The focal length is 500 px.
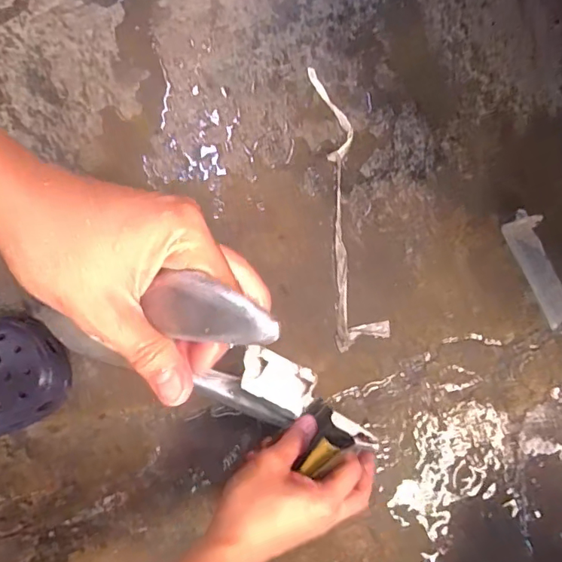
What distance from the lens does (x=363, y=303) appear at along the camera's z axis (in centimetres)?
55.6

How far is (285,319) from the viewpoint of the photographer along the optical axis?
553 millimetres

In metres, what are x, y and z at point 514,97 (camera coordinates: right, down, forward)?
(0.295, -0.231, 0.625)

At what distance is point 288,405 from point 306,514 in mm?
96

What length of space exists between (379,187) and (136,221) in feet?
1.344

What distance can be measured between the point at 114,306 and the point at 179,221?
5.3cm

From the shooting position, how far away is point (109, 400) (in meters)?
0.530

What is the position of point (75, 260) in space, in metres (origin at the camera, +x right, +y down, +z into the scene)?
(-0.098, -0.010, 0.236)

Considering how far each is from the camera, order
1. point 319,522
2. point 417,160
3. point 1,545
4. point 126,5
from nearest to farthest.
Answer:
point 319,522 → point 1,545 → point 417,160 → point 126,5

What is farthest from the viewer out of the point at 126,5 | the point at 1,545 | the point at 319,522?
the point at 126,5

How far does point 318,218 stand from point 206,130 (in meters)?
0.180

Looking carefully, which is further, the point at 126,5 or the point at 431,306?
the point at 126,5

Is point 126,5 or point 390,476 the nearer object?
point 390,476

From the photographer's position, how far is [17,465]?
517 millimetres

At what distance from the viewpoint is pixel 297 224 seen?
22.89 inches

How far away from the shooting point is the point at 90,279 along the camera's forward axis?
9.40 inches

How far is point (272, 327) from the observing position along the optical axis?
229 mm

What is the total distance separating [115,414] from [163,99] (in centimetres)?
38.3

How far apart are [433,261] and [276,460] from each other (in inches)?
11.57

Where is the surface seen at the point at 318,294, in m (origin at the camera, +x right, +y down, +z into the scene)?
(0.042, 0.015, 0.557)

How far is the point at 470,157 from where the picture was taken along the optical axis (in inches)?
23.82

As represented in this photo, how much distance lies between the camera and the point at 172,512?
50.3cm

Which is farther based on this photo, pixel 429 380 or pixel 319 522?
pixel 429 380
